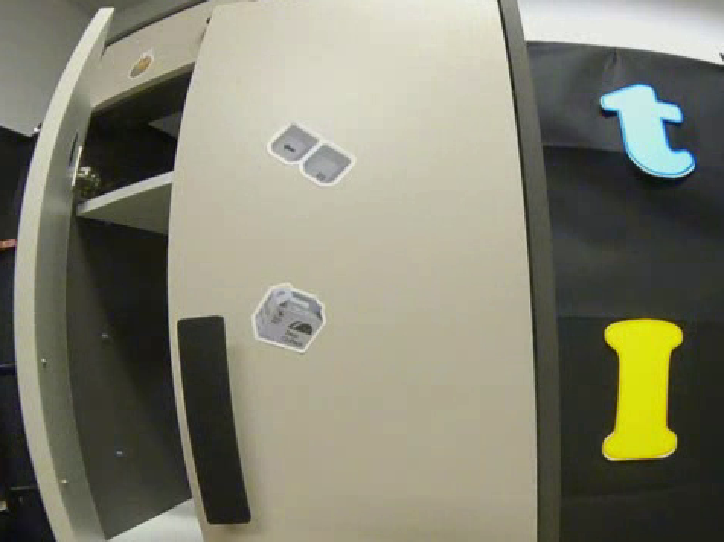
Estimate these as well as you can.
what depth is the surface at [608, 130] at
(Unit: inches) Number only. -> 36.7
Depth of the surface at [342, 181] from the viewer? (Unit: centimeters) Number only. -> 34.0
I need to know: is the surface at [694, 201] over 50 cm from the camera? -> Yes
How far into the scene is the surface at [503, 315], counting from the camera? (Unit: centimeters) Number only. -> 31.4
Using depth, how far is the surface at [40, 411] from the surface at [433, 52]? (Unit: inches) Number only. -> 20.4
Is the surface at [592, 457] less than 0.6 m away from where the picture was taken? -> No
